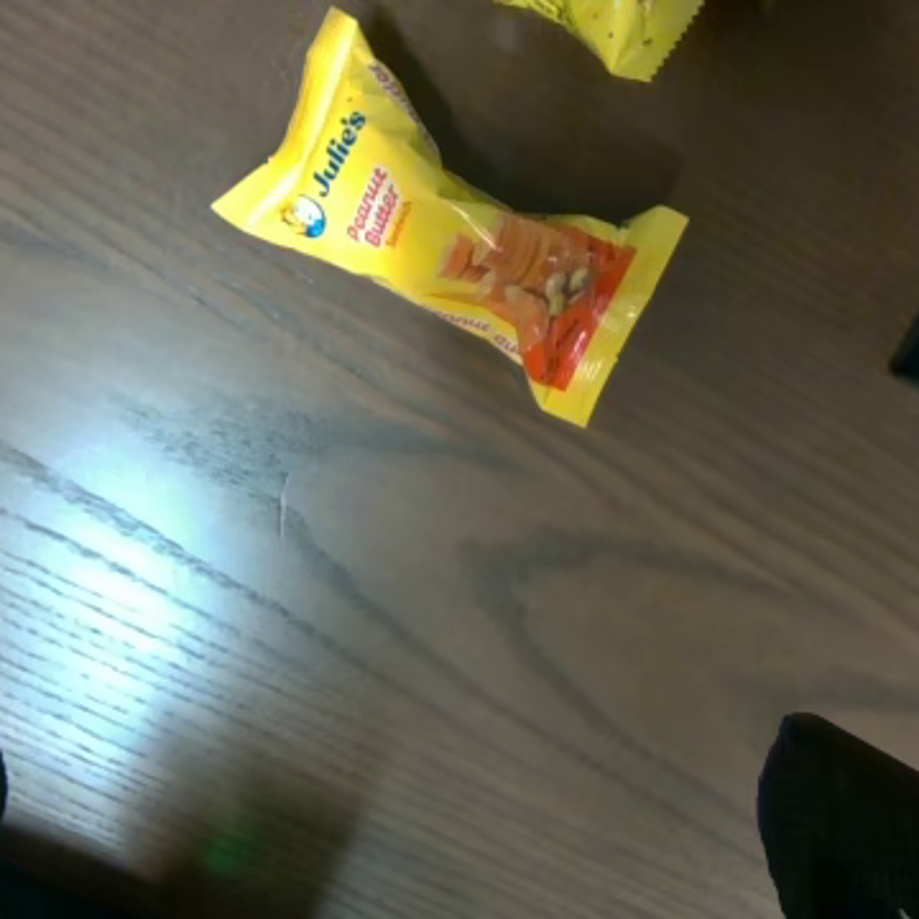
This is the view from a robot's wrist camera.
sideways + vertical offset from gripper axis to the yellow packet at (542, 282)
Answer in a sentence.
The in-plane displacement between the gripper axis and the yellow packet at (542, 282) amounts to 4.5 centimeters to the right and 1.8 centimeters up.

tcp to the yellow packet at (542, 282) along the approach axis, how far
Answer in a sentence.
The along-axis distance from the fingertips to the yellow packet at (542, 282) works out to 14.7 centimeters.

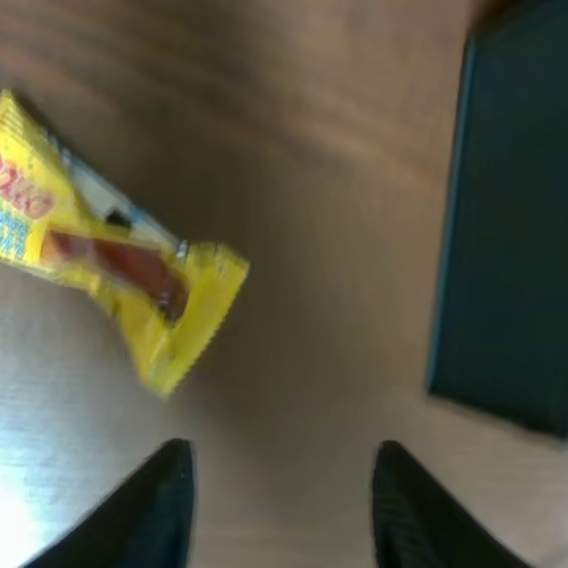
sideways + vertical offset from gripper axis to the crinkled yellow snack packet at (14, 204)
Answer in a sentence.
The in-plane displacement between the gripper axis and the crinkled yellow snack packet at (14, 204) amounts to 8.0 centimeters to the left and 2.6 centimeters up.

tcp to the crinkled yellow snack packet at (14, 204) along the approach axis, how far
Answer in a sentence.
The along-axis distance from the fingertips to the crinkled yellow snack packet at (14, 204) works out to 8.0 centimeters.

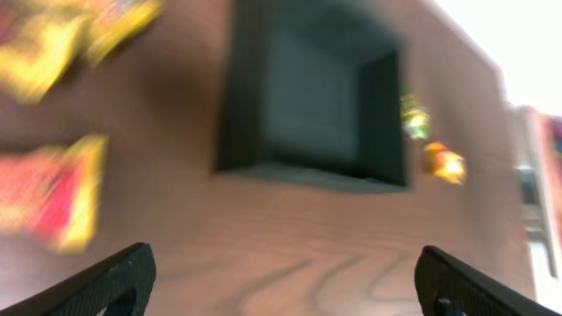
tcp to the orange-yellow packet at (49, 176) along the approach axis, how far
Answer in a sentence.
The along-axis distance from the fingertips to the orange-yellow packet at (49, 176) works out to 6.9 centimeters.

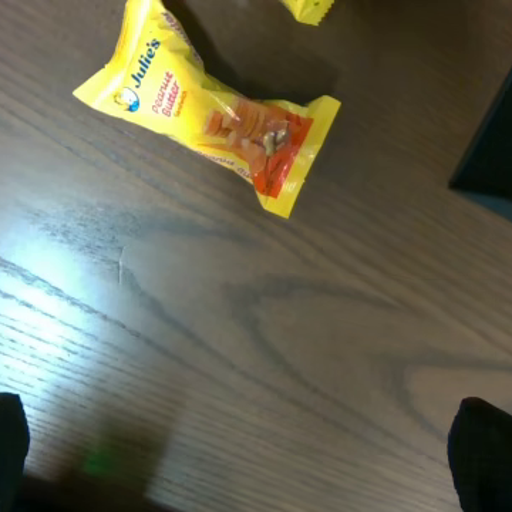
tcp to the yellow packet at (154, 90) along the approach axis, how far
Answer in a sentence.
The along-axis distance from the fingertips to the yellow packet at (154, 90) works out to 15.6 centimeters.

